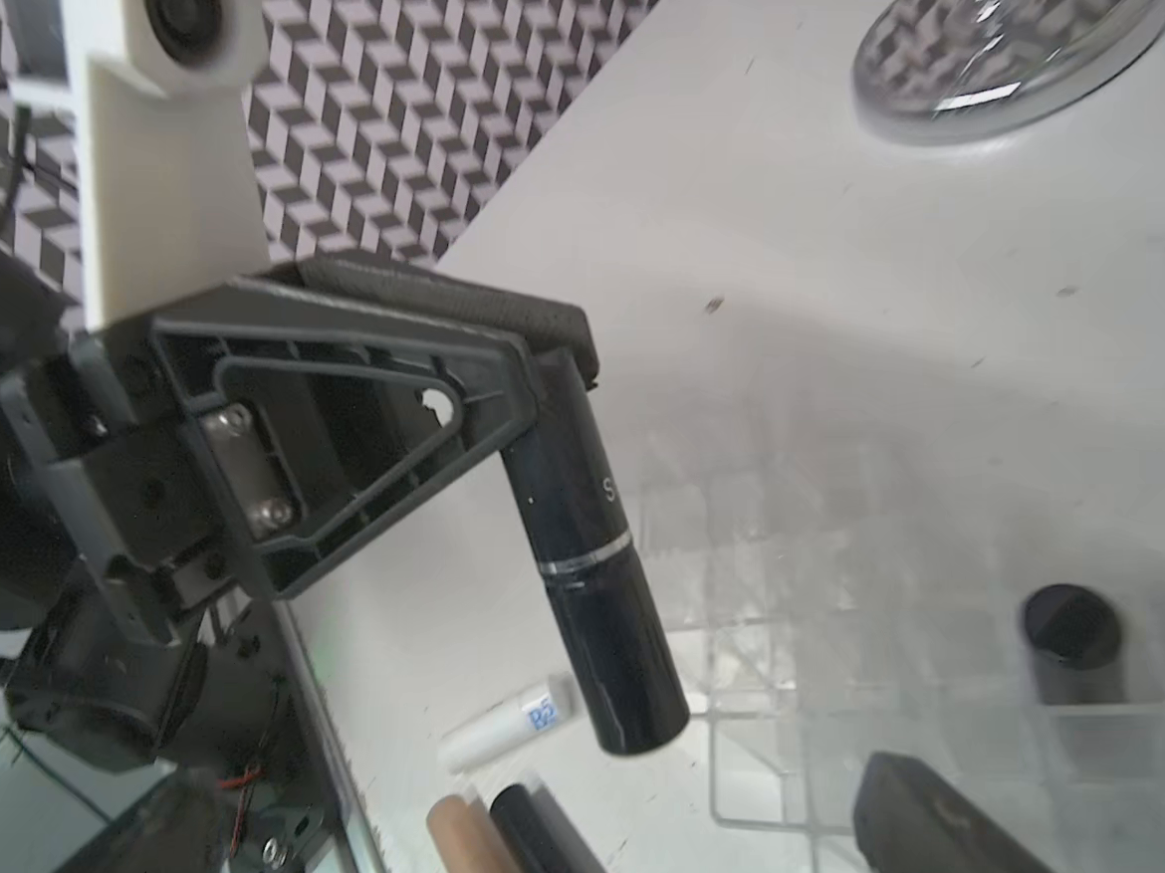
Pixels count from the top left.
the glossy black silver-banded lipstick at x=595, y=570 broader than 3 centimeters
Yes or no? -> no
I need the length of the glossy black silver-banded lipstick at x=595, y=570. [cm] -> close to 6.3 centimeters
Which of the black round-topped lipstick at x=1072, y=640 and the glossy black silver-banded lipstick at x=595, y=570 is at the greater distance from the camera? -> Looks like the black round-topped lipstick.
